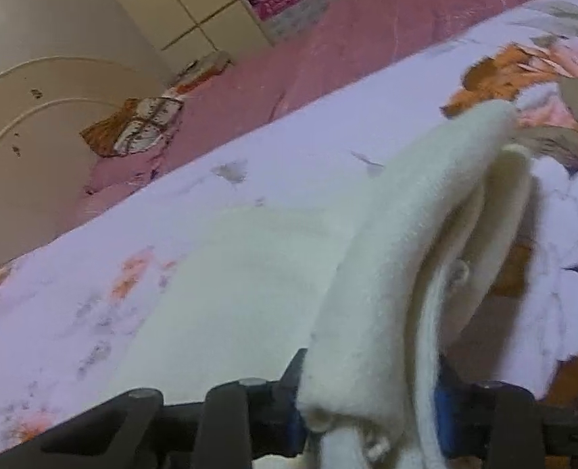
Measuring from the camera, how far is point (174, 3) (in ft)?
8.056

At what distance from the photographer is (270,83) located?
1650 millimetres

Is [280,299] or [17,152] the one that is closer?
[280,299]

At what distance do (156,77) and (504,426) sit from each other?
2714 mm

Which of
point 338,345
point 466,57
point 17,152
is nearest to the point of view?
point 338,345

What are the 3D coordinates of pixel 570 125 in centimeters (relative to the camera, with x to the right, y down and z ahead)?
(14.6, -5.9, 23.2)

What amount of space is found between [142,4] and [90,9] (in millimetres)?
326

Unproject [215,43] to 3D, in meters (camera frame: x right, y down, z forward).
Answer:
(-0.423, -1.020, 2.584)

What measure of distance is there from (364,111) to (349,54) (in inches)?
39.73

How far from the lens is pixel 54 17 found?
203.2cm

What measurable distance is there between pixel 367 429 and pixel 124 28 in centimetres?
274.7

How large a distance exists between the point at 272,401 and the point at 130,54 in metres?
2.643

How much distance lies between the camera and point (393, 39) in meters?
1.218

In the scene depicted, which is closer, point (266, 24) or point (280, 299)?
point (280, 299)

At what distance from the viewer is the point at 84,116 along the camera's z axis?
1.995 metres

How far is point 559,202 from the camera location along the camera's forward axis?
8.03 inches

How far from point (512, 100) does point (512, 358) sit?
0.581 feet

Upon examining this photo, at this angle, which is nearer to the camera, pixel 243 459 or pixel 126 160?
pixel 243 459

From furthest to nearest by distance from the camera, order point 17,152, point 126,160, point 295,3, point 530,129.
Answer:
point 295,3 → point 126,160 → point 17,152 → point 530,129

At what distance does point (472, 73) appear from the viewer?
1.070 ft

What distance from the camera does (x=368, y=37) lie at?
1.335m

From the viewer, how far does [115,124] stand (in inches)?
79.29

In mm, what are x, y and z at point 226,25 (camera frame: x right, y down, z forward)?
(-358, -1096, 2511)
